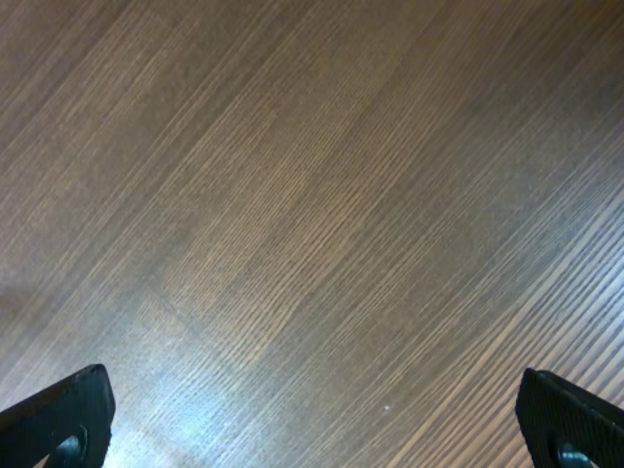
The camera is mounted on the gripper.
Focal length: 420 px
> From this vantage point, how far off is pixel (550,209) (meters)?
0.285 meters.
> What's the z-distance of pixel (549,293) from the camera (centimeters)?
28.5 centimeters.
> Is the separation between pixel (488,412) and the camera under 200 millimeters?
No.
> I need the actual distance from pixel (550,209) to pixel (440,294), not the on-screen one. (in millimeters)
96 millimeters.
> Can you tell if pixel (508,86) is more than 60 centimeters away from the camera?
No.
